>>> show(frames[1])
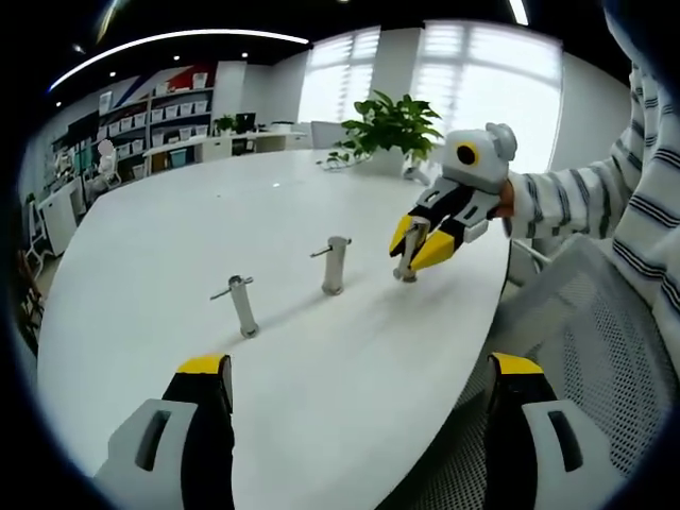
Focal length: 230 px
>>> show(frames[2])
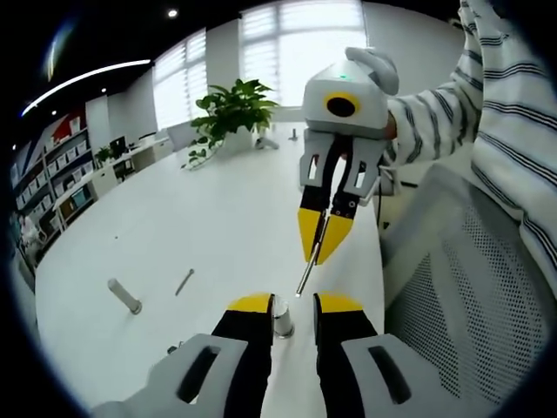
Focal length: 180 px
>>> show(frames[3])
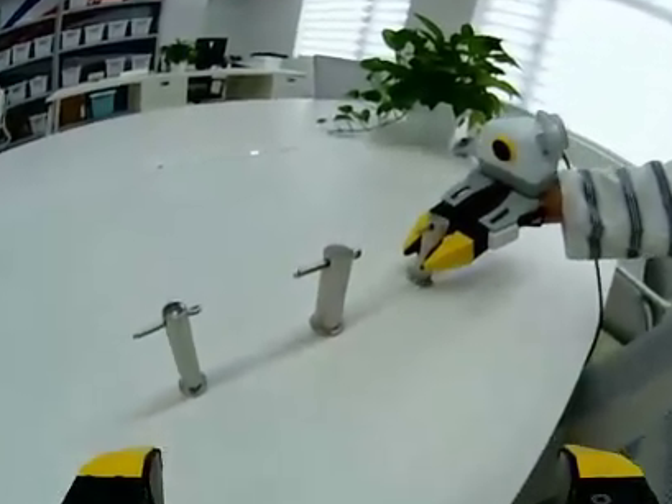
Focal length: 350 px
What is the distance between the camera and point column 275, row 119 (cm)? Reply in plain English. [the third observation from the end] The distance between the lens and point column 275, row 119 is 406.0 cm.
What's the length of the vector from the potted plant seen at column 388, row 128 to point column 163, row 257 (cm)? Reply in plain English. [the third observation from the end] The potted plant seen at column 388, row 128 and point column 163, row 257 are 84.2 cm apart.
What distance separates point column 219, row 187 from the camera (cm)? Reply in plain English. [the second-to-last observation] Point column 219, row 187 appears at a camera distance of 49.6 cm.
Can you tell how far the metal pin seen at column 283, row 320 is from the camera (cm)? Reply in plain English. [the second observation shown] Along the camera's viewing axis, the metal pin seen at column 283, row 320 is 14.2 cm out.
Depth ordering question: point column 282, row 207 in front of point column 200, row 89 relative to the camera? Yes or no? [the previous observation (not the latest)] Yes.
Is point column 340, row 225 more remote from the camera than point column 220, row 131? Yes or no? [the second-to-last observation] No.
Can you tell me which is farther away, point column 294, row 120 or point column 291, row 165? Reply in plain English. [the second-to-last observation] Comparing point column 294, row 120 with point column 291, row 165, the object at greater depth is point column 294, row 120.
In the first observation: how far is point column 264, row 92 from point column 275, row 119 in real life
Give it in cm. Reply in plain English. The direct distance between point column 275, row 119 and point column 264, row 92 works out to 107.3 cm.
